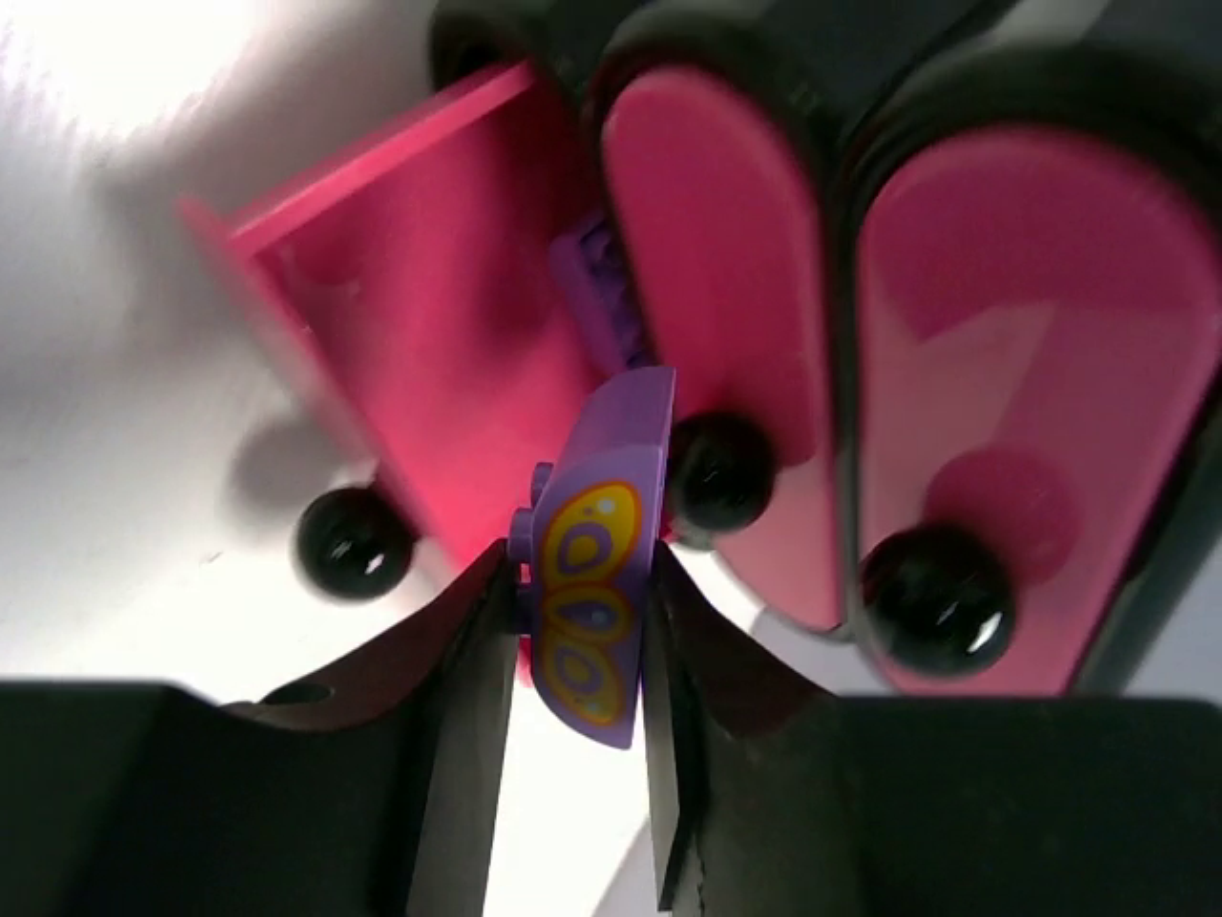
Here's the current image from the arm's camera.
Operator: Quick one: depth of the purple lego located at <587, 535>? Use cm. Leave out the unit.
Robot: 12.2
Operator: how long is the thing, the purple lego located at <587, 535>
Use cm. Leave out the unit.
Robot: 6.0
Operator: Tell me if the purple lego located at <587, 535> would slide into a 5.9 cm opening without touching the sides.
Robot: yes
